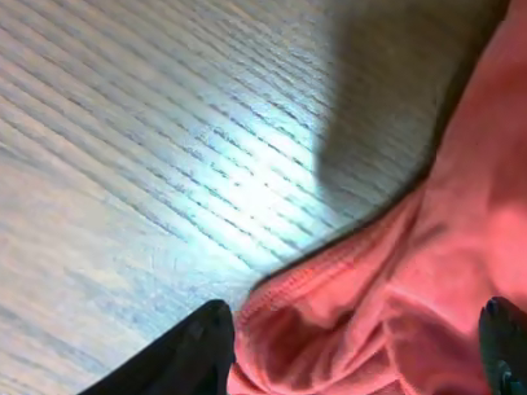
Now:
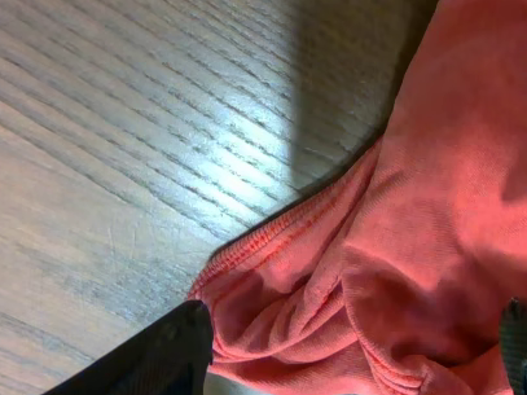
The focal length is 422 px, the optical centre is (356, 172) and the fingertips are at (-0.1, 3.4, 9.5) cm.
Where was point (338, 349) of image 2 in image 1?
[376, 388]
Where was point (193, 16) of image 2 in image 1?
[240, 62]
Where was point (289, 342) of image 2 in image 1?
[330, 381]
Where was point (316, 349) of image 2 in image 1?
[355, 387]
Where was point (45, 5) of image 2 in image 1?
[108, 52]
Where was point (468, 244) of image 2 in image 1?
[507, 290]
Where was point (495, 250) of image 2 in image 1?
out of view
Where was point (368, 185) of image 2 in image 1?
[410, 232]
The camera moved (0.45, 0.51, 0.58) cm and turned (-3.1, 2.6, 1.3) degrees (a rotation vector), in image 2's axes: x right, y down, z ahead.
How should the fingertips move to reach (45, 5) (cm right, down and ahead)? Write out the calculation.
Same point in image 1: (108, 52)
Lens distortion: small
Corrected for the turn = (108, 52) rotated by (3.1, -2.6, -1.3) degrees = (74, 29)
Disparity in x = 74 - 45 = 29 px
Pixels from centre = 74 - 356 = -282 px
Depth = (focal length · move right - pixels from centre · move ahead) / disparity = (422 · 0.45 - (-282) · 0.58) / 29 = (189.9 - (-163.56)) / 29 = 353.46 / 29 = 12.2 cm
Right of the camera = (x - centre x) · depth / focal length = (45 - 356) · 12.2 / 422 = -9.0 cm
Down from the camera = (y - centre y) · depth / focal length = (5 - 172) · 12.2 / 422 = -4.8 cm
From the fingertips = (right, down, depth) - fingertips = (-9.0, -4.8, 12.2) - (-0.1, 3.4, 9.5) = (-8.9, -8.2, 2.7) cm
Between the fingers? no
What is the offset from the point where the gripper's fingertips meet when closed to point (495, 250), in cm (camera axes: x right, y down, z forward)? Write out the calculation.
Same point in image 1: out of view, so can't triangulate
Depth by eye ≈ 12.3 cm
Right of the camera = (x - centre x) · depth / focal length = (495 - 356) · 12.3 / 422 = 4.1 cm
Down from the camera = (y - centre y) · depth / focal length = (250 - 172) · 12.3 / 422 = 2.3 cm
From the fingertips = (right, down, depth) - fingertips = (4.1, 2.3, 12.3) - (-0.1, 3.4, 9.5) = (4.2, -1.1, 2.8) cm
Between the fingers? no
